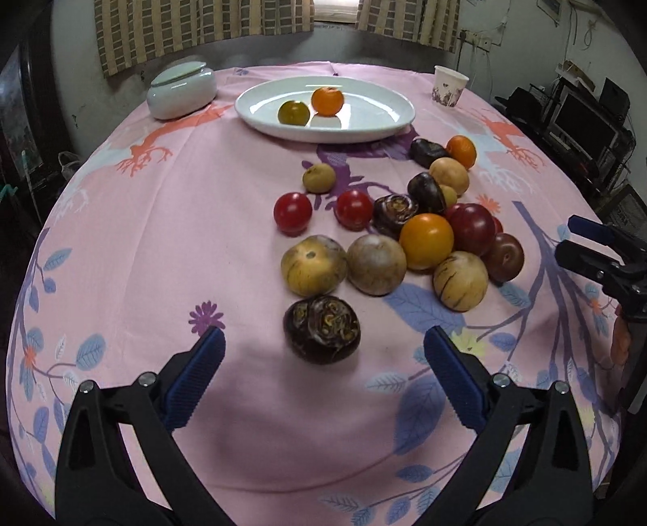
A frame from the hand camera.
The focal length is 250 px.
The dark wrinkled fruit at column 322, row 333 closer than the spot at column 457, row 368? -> no
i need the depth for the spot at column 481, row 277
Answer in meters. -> It's about 0.140 meters away.
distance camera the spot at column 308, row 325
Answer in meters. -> It's about 0.130 meters away.
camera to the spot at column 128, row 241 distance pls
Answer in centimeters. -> 17.5 centimeters.
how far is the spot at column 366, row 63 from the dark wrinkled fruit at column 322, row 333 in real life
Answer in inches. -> ~46.4 inches
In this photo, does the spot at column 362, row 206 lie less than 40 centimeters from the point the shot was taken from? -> yes
